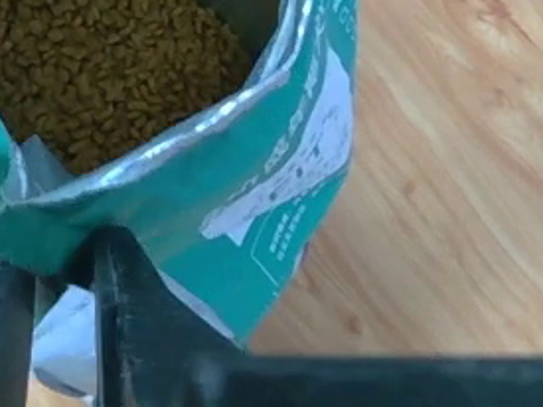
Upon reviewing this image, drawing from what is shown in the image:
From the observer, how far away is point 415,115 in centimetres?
51.2

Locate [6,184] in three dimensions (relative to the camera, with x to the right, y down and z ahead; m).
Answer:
(-0.038, -0.003, 0.116)

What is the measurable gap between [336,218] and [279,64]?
363mm

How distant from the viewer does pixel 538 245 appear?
507 mm

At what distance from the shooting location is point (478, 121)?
517 mm

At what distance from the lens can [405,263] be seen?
49.3 centimetres

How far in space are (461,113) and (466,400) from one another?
494 millimetres

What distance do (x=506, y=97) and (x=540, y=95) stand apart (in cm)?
1.9

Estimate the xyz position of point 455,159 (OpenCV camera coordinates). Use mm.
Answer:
(101, -26, 510)

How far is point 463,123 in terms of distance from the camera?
1.692 feet

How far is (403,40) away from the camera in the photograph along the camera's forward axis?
1.708 feet

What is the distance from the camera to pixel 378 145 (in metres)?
0.505

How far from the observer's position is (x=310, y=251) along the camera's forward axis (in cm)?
48.6

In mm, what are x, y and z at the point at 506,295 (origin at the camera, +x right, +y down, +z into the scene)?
(123, 48, 498)

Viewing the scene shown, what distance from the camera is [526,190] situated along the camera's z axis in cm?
51.3
